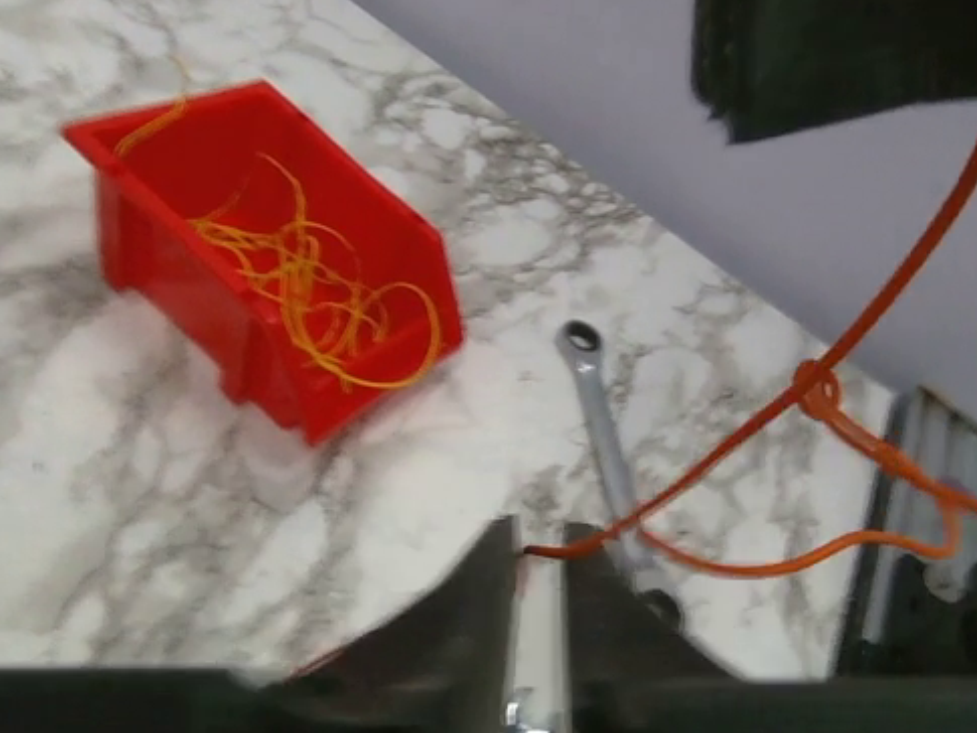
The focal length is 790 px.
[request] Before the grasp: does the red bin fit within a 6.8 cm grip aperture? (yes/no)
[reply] No
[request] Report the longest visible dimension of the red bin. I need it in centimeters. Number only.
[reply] 18.2
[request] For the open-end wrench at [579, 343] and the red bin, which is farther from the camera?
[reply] open-end wrench
